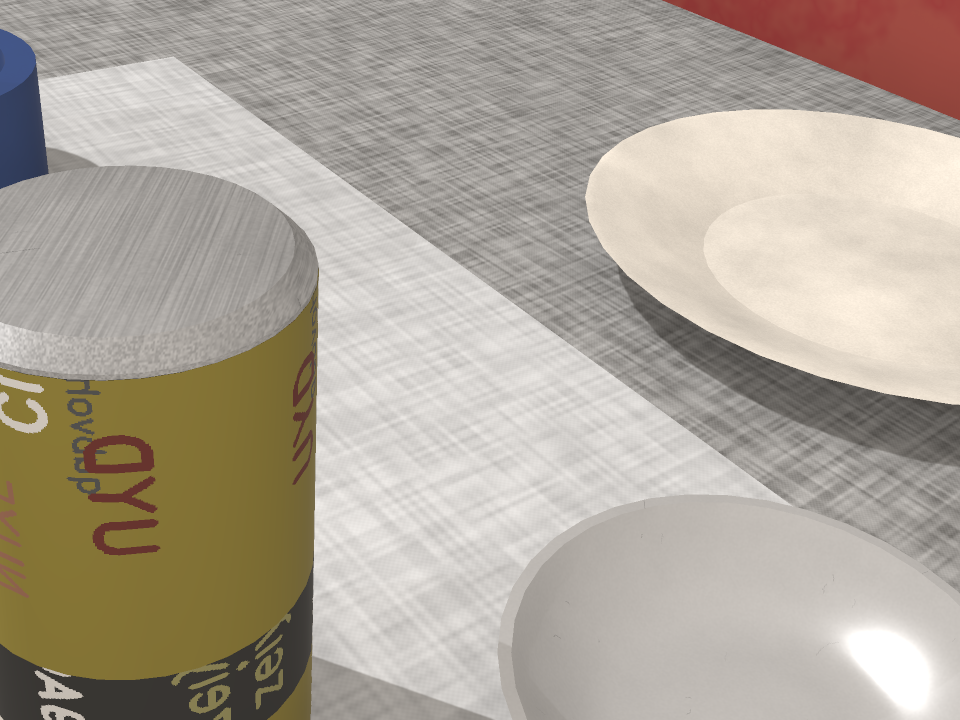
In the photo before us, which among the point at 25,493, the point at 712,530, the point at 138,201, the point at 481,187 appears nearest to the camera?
the point at 25,493

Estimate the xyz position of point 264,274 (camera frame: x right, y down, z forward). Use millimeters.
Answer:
(-35, -14, 209)

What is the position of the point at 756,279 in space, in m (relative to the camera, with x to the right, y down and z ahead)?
(0.100, -0.029, 0.465)

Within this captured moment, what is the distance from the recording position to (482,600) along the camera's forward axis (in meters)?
0.32

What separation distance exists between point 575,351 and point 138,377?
245mm

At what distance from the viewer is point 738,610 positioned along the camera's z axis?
31.9cm

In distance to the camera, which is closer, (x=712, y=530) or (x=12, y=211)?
(x=12, y=211)

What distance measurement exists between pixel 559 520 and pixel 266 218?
155mm

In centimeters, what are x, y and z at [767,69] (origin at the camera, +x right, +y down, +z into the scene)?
(14.7, -14.9, 65.6)

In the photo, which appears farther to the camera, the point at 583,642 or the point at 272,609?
the point at 583,642

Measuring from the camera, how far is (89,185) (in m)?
0.23

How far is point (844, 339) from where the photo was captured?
435mm

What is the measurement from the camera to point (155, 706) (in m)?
0.23

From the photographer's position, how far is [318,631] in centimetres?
30.9

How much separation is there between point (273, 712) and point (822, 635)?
13.9 cm

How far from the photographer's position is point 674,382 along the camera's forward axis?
412mm

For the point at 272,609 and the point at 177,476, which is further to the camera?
the point at 272,609

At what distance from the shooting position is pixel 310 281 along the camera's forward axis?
21.5cm

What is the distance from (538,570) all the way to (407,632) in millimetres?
38

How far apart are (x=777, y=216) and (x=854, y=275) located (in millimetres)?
48

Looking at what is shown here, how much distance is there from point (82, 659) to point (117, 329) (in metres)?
0.07

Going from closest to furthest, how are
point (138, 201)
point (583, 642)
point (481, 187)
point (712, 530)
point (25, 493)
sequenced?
point (25, 493), point (138, 201), point (583, 642), point (712, 530), point (481, 187)

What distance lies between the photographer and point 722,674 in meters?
0.30
